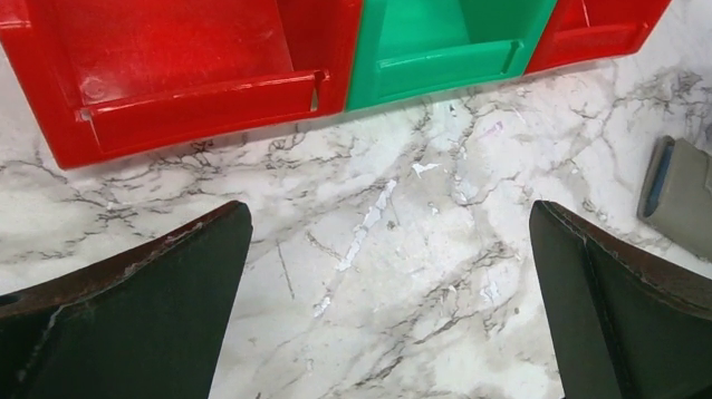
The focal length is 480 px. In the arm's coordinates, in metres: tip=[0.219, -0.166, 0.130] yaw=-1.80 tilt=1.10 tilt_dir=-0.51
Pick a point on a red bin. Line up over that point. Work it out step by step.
Red bin: pixel (179, 38)
Spot straight below the gripper: (285, 218)
Gap right in the picture ≈ -0.057 m
Gap up in the picture ≈ 0.085 m
Picture right, in the arm's axes = (cos(yaw), sin(yaw)) = (cos(-1.80), sin(-1.80)) = (-0.227, -0.974)
Picture up, in the arm's axes = (-sin(yaw), cos(yaw)) = (0.974, -0.227)
Move = gap right × picture right + gap up × picture up = -0.057 × (-0.227, -0.974) + 0.085 × (0.974, -0.227) = (0.096, 0.036) m
New position = tip + move = (0.219, -0.166) + (0.096, 0.036) = (0.315, -0.130) m
Distance to move = √(0.096² + 0.036²) = 0.103 m
Lined up before moving (within 0.02 m)? 0.103 ≥ 0.02, so no
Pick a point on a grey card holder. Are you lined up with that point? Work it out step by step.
Grey card holder: pixel (694, 197)
Spot straight below the gripper: (285, 218)
Gap right in the picture ≈ 0.332 m
Gap up in the picture ≈ 0.020 m
Picture right, in the arm's axes = (cos(yaw), sin(yaw)) = (cos(-1.80), sin(-1.80)) = (-0.227, -0.974)
Picture up, in the arm's axes = (-sin(yaw), cos(yaw)) = (0.974, -0.227)
Move = gap right × picture right + gap up × picture up = 0.332 × (-0.227, -0.974) + 0.020 × (0.974, -0.227) = (-0.056, -0.328) m
New position = tip + move = (0.219, -0.166) + (-0.056, -0.328) = (0.163, -0.494) m
Distance to move = √((-0.056)² + (-0.328)²) = 0.333 m
Lined up (within 0.02 m)? 0.333 ≥ 0.02, so no
